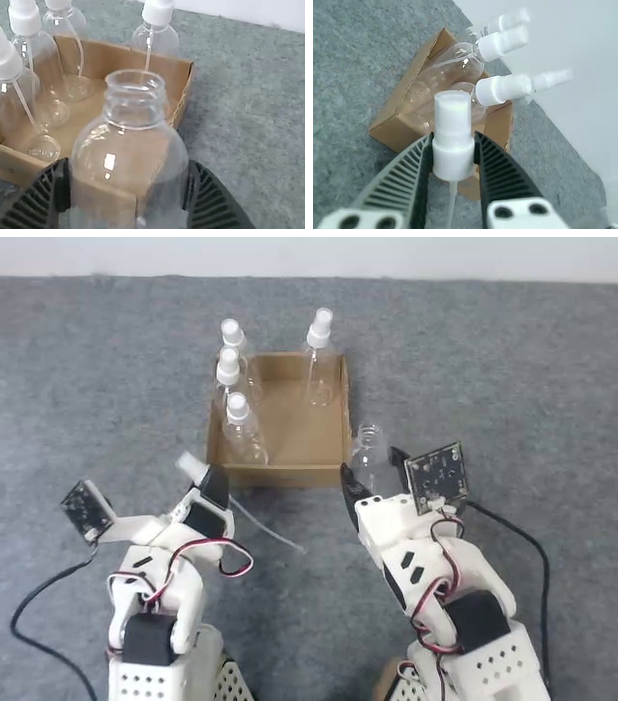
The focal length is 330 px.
How far away from the viewer does pixel (247, 70) sit? Reply in plain English.
Close to 38.5cm.
Camera distance of pixel (235, 129)? Reply in plain English.
I'd estimate 33.0cm.
Find the depth of pixel (51, 151). Reply in plain English.
It's about 30.7cm away.
